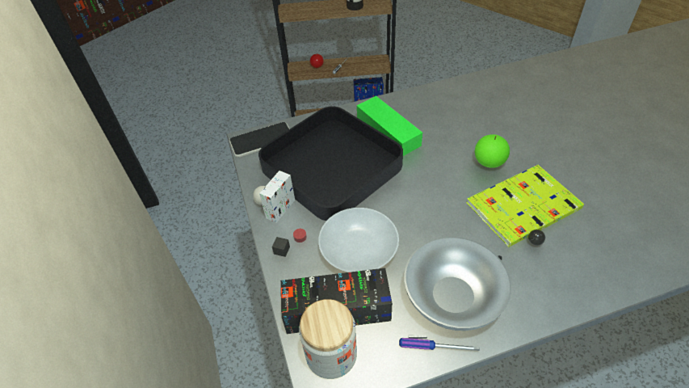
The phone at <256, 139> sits 120.4 cm from the camera.
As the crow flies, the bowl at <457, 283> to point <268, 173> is 48.4 cm.
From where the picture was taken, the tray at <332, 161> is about 114.8 cm away.
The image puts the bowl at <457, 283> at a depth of 91.5 cm.
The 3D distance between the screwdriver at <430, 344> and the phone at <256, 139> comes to 65.6 cm.
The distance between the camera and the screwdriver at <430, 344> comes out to 82.6 cm.
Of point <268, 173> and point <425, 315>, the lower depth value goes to point <425, 315>.
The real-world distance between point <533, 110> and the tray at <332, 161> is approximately 53.8 cm.
